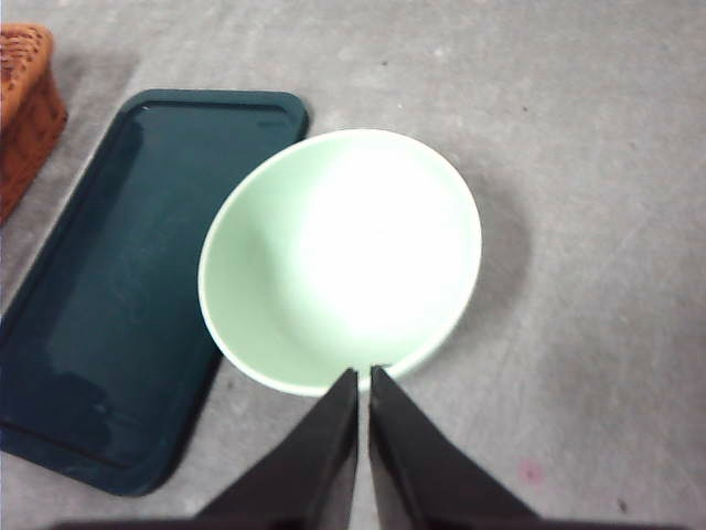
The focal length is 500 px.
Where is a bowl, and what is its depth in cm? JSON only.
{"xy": [339, 262], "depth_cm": 29.7}
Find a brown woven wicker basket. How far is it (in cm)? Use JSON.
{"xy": [33, 110], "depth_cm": 37.4}
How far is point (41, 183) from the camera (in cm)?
39.1
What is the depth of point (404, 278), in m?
0.28
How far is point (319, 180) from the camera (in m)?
0.28
